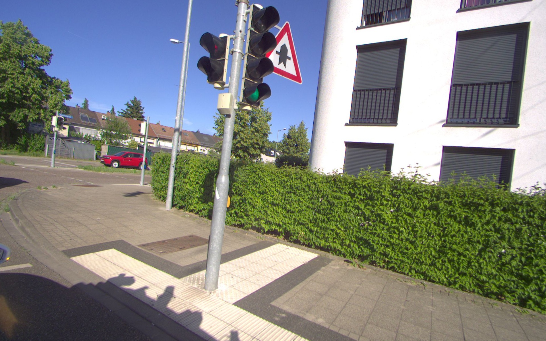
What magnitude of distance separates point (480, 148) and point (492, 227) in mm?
3780

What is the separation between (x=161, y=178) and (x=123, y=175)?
1318 centimetres

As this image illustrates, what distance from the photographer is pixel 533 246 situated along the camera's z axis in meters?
3.68

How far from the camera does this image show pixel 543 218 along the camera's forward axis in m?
3.64

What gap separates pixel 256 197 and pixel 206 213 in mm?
1642

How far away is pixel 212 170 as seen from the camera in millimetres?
6841

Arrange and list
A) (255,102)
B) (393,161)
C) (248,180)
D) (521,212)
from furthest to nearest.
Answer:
(393,161)
(248,180)
(521,212)
(255,102)

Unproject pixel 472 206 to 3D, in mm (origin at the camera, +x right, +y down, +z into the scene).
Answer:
(2870, 395, 4070)

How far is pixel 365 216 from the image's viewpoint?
4906mm

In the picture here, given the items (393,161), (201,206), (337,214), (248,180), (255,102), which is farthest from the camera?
(393,161)

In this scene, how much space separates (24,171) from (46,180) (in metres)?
3.42

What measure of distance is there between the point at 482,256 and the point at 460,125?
436 cm

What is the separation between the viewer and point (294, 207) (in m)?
5.61

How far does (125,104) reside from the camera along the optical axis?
74.4 m

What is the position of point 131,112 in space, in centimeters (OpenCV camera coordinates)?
(-3746, -1644, 7358)

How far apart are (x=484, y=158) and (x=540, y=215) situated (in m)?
3.84

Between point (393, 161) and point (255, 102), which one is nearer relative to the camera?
point (255, 102)

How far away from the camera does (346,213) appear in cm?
510

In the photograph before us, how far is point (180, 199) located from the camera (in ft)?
25.0

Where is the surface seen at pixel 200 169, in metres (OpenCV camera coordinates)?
(-1.85, -0.21, 7.03)

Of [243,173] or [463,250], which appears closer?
[463,250]

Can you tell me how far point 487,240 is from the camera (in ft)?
12.9

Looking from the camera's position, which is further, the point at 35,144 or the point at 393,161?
the point at 35,144
